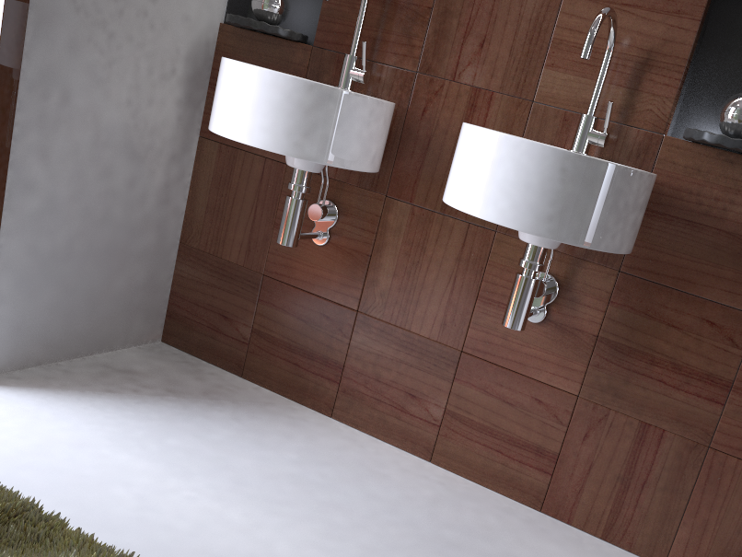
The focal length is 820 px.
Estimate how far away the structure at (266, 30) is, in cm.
220.8
